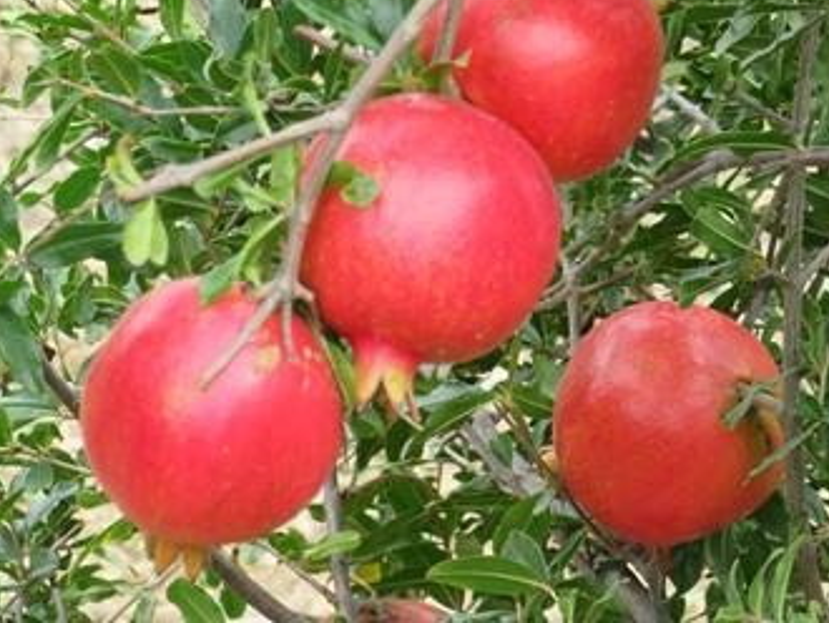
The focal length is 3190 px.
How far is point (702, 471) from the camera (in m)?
1.131
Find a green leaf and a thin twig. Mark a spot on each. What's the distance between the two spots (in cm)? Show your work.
Green leaf: pixel (488, 576), depth ≈ 113.6 cm
Thin twig: pixel (792, 327), depth ≈ 115.0 cm
Gap in the image plane ≈ 14.0 cm
Depth gap = 115.0 − 113.6 = 1.4 cm
Distance = √(gap in the image plane² + depth gap²) = √(14.0² + 1.4²) = 14.1 cm
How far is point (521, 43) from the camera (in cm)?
93.5
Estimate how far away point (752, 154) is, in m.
1.143
